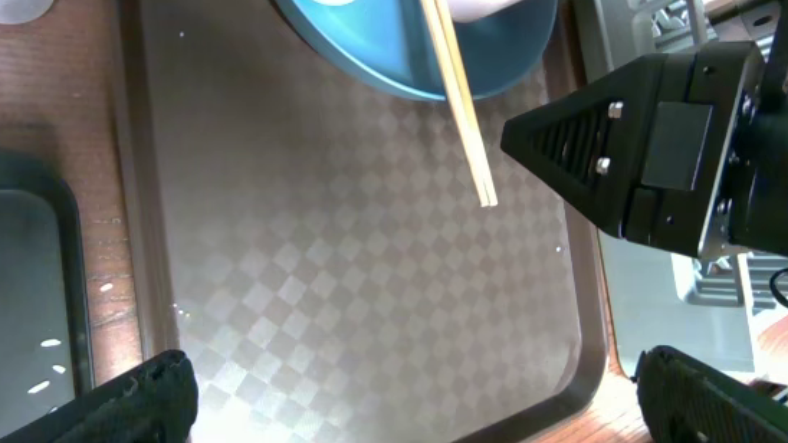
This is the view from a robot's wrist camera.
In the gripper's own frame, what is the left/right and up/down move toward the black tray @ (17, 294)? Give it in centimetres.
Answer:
You'd move 15.9 centimetres to the left and 4.1 centimetres down.
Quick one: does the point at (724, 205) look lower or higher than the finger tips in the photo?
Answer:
In the photo, the point at (724, 205) appears higher than the finger tips.
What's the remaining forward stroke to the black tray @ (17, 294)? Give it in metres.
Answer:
0.080 metres more.
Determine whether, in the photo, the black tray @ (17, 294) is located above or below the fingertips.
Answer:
The black tray @ (17, 294) appears above the fingertips in the photo.
